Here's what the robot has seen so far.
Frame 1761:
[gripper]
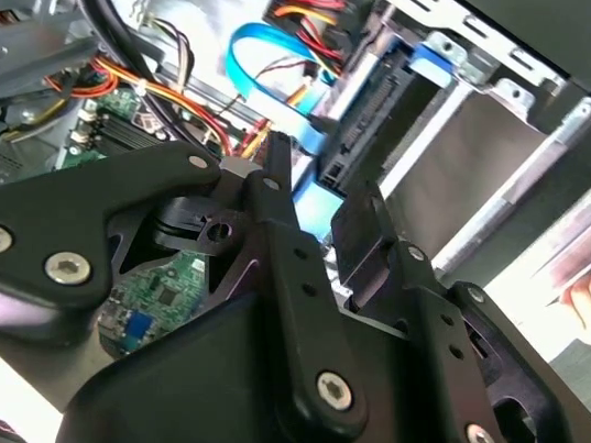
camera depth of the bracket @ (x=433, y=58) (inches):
6.6
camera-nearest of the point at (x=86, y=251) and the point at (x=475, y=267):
point at (x=86, y=251)
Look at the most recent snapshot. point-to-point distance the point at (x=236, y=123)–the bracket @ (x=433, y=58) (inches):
8.1
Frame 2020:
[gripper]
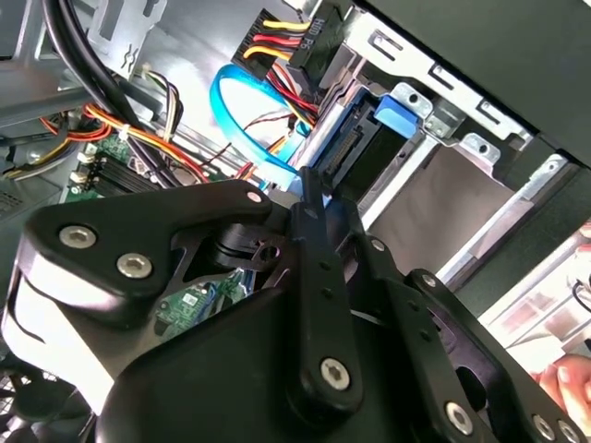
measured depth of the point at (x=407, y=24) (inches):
4.6
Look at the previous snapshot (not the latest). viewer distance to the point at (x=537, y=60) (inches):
6.2
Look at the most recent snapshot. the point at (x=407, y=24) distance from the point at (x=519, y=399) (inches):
4.3
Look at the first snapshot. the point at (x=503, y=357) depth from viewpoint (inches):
4.2
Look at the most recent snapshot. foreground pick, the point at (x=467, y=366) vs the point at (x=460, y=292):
point at (x=467, y=366)
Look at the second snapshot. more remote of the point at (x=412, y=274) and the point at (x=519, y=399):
point at (x=412, y=274)
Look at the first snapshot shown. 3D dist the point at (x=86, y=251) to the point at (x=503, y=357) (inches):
3.8
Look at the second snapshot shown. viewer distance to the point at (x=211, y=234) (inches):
4.2
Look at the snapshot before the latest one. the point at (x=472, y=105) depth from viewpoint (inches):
11.7
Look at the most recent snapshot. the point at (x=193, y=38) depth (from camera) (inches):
11.0
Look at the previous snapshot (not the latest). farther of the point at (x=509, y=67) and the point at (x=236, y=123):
point at (x=236, y=123)
